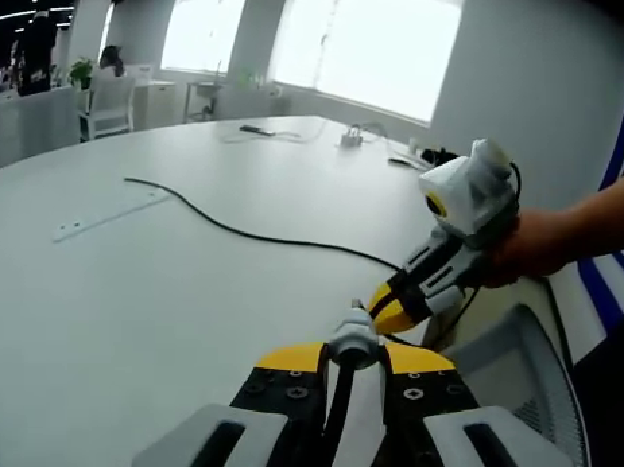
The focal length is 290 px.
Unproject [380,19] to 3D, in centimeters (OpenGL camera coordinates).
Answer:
(57.0, 199.6, -205.1)

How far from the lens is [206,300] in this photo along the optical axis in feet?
1.226

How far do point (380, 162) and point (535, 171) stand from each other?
1629 millimetres

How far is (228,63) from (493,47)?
2.989 metres

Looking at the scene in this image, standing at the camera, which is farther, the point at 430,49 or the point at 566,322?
the point at 430,49

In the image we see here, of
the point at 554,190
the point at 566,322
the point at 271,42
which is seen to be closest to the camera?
the point at 566,322

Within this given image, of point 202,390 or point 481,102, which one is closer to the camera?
point 202,390

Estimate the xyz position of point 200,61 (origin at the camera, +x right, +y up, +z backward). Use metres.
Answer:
(-1.688, 2.381, -3.298)

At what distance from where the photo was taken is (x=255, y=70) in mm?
2862

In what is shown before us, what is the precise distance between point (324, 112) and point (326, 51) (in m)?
0.652

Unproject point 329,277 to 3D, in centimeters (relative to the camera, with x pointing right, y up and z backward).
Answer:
(2.8, -7.4, -47.3)

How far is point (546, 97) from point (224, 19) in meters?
3.831

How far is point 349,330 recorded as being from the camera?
11.8 centimetres

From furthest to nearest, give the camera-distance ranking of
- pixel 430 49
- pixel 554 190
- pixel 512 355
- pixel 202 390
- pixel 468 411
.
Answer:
1. pixel 430 49
2. pixel 554 190
3. pixel 202 390
4. pixel 512 355
5. pixel 468 411

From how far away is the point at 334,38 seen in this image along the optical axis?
2355 millimetres

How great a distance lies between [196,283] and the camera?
0.396 metres

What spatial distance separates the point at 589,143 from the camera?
1415 mm

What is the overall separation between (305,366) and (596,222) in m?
0.290

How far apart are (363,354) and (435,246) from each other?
0.188m

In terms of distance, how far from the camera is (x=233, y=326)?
1.139ft

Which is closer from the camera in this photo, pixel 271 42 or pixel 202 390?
pixel 202 390

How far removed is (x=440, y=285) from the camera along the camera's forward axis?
225 millimetres

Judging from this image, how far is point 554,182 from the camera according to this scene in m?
1.717
